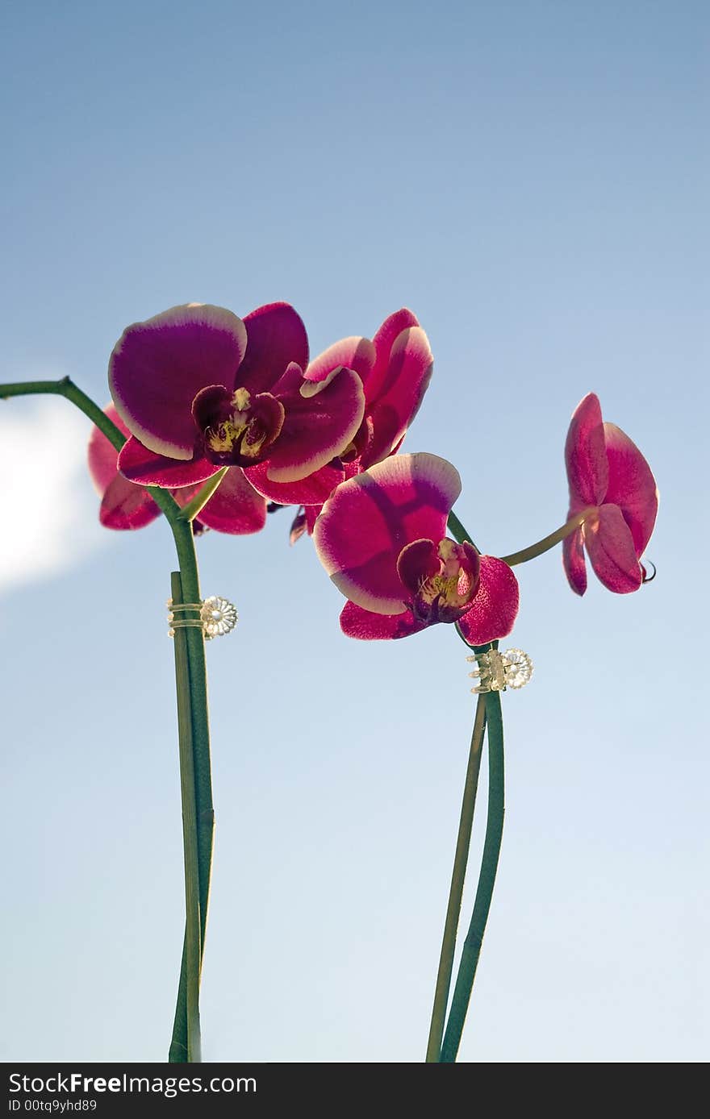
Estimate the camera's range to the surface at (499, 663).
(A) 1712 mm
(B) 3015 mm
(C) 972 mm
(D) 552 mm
D

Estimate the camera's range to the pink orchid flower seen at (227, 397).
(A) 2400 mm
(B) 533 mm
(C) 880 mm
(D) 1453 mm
B

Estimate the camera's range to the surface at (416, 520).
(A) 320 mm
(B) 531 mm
B

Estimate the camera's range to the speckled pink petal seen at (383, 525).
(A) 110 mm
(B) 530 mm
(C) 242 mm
B

